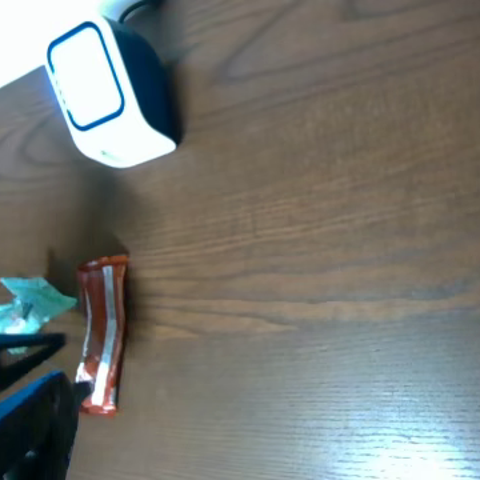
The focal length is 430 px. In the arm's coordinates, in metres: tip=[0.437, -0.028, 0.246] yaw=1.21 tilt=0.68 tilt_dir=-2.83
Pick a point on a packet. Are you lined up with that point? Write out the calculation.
Packet: pixel (102, 274)
Where the gripper would land if it went straight down: (435, 312)
Error right in the image ≈ -0.336 m
Error up in the image ≈ 0.026 m
Image right, in the arm's axes = (cos(yaw), sin(yaw)) = (cos(1.21), sin(1.21)) = (0.353, 0.936)
Image up, in the arm's axes = (-sin(yaw), cos(yaw)) = (-0.936, 0.353)
Move = error right × image right + error up × image up = -0.336 × (0.353, 0.936) + 0.026 × (-0.936, 0.353) = (-0.143, -0.305) m
Target = tip + move = (0.437, -0.028) + (-0.143, -0.305) = (0.294, -0.333) m
Length of the move = √((-0.143)² + (-0.305)²) = 0.337 m
Lined up (within 0.02 m)? 0.337 ≥ 0.02, so no
